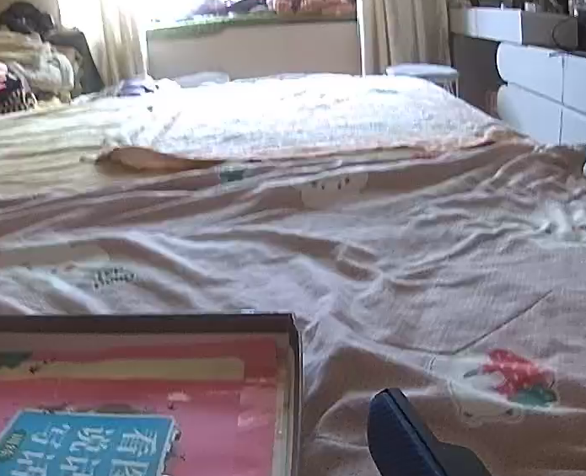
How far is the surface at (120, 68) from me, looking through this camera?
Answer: 263.8 centimetres.
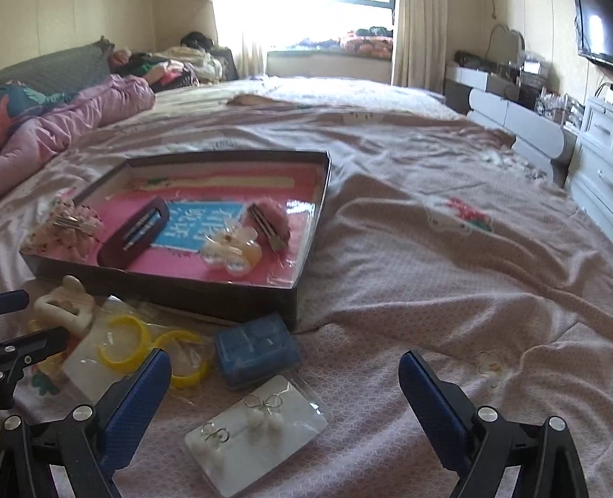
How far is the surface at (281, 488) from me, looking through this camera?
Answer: 9.4 centimetres.
